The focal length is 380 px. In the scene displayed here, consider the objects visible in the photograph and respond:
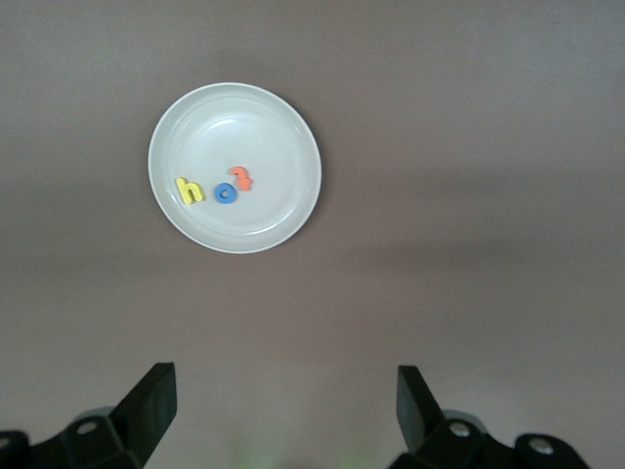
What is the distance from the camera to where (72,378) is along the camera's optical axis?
56.1 centimetres

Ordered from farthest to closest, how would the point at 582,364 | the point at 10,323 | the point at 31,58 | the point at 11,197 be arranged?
the point at 582,364 > the point at 10,323 > the point at 11,197 > the point at 31,58

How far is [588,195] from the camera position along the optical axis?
1.578 ft

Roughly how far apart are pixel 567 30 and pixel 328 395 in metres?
0.56

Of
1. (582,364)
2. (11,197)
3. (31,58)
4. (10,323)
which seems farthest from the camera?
(582,364)

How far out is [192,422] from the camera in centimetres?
59.2

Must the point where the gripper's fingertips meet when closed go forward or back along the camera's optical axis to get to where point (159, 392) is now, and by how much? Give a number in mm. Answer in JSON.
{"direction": "back", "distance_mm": 29}

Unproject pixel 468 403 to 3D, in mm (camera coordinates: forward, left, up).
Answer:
(586, -239, -261)

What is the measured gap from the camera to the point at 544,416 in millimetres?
597

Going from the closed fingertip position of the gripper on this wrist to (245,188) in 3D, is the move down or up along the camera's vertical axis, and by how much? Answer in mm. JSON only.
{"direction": "up", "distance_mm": 118}

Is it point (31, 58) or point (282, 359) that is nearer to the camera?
point (31, 58)

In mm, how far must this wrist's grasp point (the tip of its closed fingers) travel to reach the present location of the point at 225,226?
339

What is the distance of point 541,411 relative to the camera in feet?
1.95

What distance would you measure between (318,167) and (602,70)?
34.5 centimetres

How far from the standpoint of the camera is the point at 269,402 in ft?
1.90

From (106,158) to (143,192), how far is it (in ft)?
0.19

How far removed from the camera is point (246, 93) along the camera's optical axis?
0.42 meters

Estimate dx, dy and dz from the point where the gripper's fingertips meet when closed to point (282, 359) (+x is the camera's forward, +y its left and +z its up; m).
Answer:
(0.391, 0.037, -0.121)

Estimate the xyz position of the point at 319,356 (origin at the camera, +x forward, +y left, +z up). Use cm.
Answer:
(55.4, -0.7, -17.6)

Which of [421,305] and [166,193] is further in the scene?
[421,305]

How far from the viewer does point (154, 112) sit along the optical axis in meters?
0.44

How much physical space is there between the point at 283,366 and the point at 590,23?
57.4 cm

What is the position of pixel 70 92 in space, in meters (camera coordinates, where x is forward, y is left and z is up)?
(0.430, 0.281, 0.165)

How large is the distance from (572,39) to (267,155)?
37.1 centimetres

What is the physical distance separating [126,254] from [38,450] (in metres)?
0.43

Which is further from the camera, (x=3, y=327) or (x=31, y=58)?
(x=3, y=327)

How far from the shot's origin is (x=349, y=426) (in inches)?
23.57
